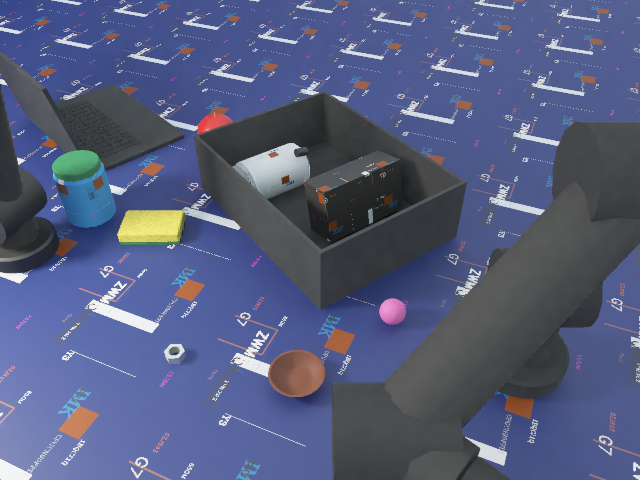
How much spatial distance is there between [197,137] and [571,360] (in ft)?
2.392

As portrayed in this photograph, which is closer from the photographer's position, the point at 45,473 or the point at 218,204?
the point at 45,473

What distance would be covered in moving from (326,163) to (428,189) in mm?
258

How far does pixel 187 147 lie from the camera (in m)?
1.278

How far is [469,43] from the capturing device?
1.693 metres

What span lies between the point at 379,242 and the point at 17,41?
4.535 ft

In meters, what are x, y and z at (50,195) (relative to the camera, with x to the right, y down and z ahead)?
(-0.526, -0.087, 1.148)

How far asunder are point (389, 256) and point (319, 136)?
1.375ft

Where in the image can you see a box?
(354, 195)

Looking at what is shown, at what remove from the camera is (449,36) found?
1731 mm

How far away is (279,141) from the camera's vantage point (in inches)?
47.70

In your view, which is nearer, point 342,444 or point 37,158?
point 342,444

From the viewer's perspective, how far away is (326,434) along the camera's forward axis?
760 millimetres

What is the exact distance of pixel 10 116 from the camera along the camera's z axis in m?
1.381

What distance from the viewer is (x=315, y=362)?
0.828 metres

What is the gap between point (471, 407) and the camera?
1.681 feet

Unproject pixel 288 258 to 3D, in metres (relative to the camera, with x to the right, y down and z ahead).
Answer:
(-0.051, 0.030, 0.946)
